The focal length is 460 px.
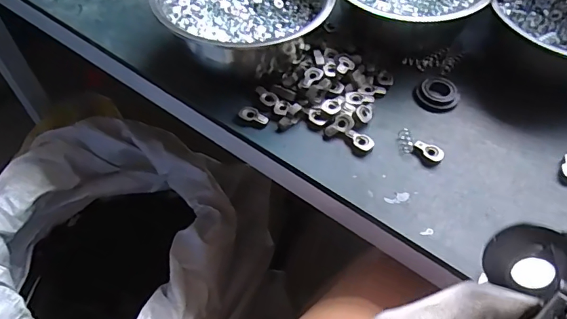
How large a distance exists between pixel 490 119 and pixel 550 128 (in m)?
0.062

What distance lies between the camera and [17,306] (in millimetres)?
583

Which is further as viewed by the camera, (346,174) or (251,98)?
(251,98)

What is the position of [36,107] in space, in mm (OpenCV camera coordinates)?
(-501, -104, 954)

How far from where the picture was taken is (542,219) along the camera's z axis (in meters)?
0.390

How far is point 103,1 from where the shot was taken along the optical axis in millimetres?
571

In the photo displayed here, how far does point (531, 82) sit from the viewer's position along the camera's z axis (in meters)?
0.485

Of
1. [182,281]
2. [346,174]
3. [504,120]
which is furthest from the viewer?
[182,281]

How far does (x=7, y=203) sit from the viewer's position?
625 millimetres

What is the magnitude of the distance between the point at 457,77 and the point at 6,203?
59.6 cm

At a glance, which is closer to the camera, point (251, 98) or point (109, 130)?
point (251, 98)

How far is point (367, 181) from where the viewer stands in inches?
16.40

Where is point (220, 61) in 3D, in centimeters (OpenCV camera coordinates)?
(-6.5, -10.3, 48.9)

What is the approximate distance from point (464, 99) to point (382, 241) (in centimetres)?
18.5

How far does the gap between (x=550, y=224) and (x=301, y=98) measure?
0.257m

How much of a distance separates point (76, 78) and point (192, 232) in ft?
1.755

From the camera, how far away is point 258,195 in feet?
2.452

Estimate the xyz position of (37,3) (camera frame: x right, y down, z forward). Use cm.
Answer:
(-29.0, -18.4, 55.9)

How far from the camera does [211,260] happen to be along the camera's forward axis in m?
0.616

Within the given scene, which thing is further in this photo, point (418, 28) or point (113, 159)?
point (113, 159)

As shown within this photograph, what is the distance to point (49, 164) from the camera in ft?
2.275

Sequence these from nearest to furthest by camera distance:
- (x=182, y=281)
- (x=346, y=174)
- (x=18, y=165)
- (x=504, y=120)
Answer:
(x=346, y=174) < (x=504, y=120) < (x=182, y=281) < (x=18, y=165)

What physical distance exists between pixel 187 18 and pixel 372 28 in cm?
21.6
